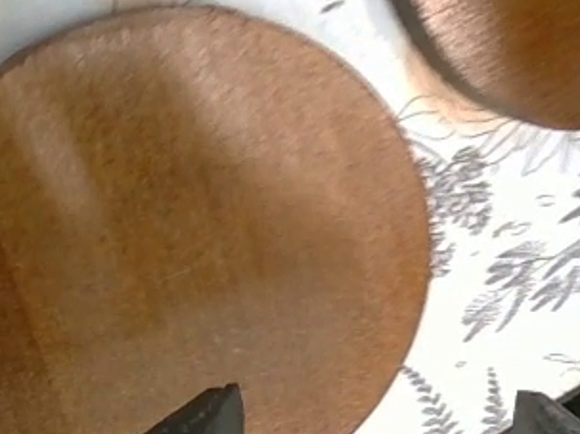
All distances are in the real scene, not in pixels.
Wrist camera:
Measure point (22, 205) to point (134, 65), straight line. approx 3.3 cm
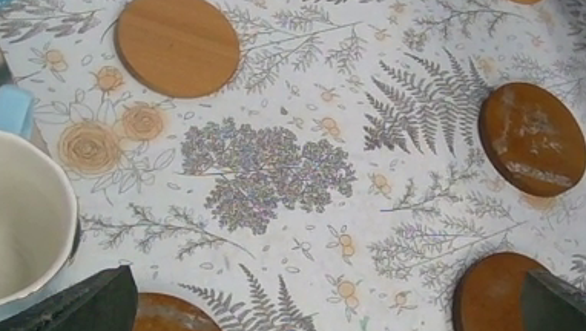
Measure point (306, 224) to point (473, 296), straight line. approx 13.7 cm
